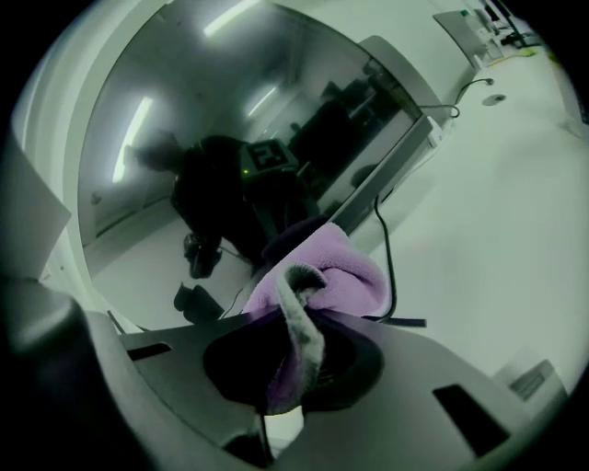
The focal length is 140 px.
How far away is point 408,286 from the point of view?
142 mm

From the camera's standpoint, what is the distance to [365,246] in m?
0.254

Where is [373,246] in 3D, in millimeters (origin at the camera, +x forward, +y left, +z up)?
(236, -138, -20)

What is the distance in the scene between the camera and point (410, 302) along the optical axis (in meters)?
0.127

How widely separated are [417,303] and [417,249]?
7.5 cm

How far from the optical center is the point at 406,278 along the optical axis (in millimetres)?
150

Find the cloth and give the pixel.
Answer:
(322, 267)

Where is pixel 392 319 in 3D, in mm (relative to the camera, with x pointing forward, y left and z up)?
(133, -113, -100)

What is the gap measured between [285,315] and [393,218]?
25.2 cm

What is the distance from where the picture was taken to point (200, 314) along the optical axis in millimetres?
1048

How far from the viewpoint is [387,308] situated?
0.480ft

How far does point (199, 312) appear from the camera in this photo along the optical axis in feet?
3.435

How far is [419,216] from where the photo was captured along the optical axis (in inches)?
7.17
